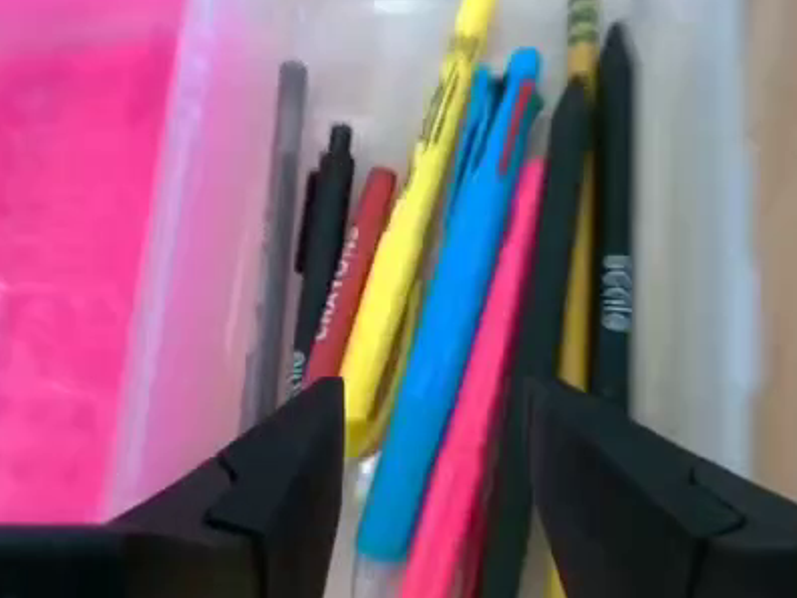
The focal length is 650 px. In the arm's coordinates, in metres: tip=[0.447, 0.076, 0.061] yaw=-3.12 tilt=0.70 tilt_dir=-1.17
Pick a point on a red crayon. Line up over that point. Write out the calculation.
Red crayon: at (381, 184)
Going straight down, the gripper lands at: (481, 429)
Gap right in the picture ≈ -0.024 m
Gap up in the picture ≈ 0.065 m
Picture right, in the arm's axes = (cos(yaw), sin(yaw)) = (cos(-3.12), sin(-3.12)) = (-1.000, -0.022)
Picture up, in the arm's axes = (-sin(yaw), cos(yaw)) = (0.022, -1.000)
Move = gap right × picture right + gap up × picture up = -0.024 × (-1.000, -0.022) + 0.065 × (0.022, -1.000) = (0.025, -0.064) m
Goal = tip + move = (0.447, 0.076) + (0.025, -0.064) = (0.472, 0.012) m
Length of the move = √(0.025² + (-0.064)²) = 0.069 m
Lined up before the move (within 0.02 m)? 0.069 ≥ 0.02, so no
